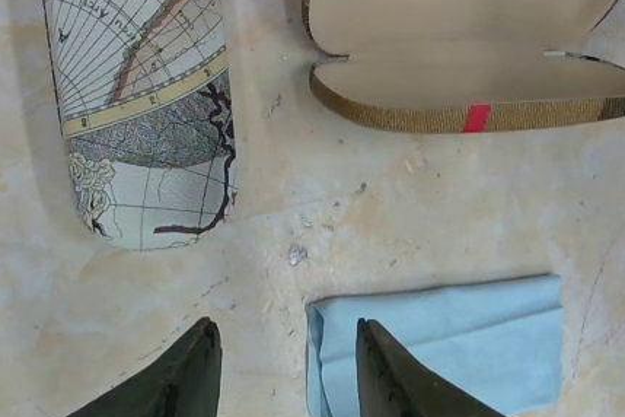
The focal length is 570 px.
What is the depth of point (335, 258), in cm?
25.6
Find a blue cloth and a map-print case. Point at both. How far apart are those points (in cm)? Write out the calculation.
Blue cloth: pixel (453, 349), depth ~ 27.6 cm
Map-print case: pixel (140, 72), depth ~ 18.9 cm
Difference in the image plane ~ 16.7 cm
Depth difference = 27.6 - 18.9 = 8.7 cm
Distance = sqrt(difference in the image plane**2 + depth difference**2) = sqrt(16.7**2 + 8.7**2) = 18.8 cm
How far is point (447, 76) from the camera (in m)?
0.272
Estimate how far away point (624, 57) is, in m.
0.309
